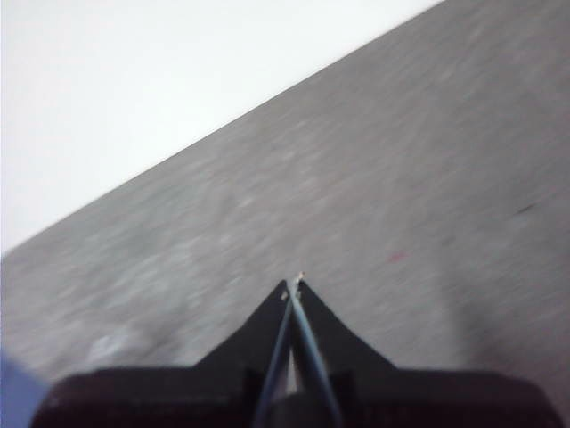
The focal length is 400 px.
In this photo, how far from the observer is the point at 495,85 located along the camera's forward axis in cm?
38.2

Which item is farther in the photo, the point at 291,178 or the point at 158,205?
the point at 158,205

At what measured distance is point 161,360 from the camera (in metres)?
0.350

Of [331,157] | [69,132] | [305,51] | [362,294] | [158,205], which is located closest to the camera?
[362,294]

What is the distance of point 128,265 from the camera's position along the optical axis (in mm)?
531

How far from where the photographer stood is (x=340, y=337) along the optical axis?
0.092 metres

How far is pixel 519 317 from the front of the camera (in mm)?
214

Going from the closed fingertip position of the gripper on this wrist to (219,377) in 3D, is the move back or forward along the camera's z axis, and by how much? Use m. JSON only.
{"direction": "back", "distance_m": 0.078}

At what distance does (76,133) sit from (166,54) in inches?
9.52

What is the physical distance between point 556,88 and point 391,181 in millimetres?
151

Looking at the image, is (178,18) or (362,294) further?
(178,18)

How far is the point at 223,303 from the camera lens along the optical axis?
0.362 metres

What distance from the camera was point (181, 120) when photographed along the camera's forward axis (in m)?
0.749

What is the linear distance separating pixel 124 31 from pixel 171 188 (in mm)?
266

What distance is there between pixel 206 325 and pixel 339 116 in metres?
0.311

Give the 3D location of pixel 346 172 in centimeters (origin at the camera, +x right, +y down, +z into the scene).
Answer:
(5.5, -4.1, 41.1)

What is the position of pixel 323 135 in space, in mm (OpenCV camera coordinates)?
(40, -97, 505)

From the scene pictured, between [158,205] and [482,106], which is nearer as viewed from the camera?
[482,106]

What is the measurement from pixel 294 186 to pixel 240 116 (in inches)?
13.80

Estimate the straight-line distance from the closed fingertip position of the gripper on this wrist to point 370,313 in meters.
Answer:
0.149

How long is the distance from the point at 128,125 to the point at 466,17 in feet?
1.926

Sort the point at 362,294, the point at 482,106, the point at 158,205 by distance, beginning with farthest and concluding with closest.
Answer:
the point at 158,205 → the point at 482,106 → the point at 362,294

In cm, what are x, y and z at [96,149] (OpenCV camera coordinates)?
(-37.9, -12.3, 78.2)

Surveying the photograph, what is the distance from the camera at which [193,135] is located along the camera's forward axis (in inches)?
30.21

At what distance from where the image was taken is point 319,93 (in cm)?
62.9

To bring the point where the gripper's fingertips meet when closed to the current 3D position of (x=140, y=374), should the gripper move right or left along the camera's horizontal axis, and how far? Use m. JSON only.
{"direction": "left", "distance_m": 0.021}

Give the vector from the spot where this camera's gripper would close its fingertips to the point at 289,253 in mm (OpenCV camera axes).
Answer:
(-2, 11, 229)
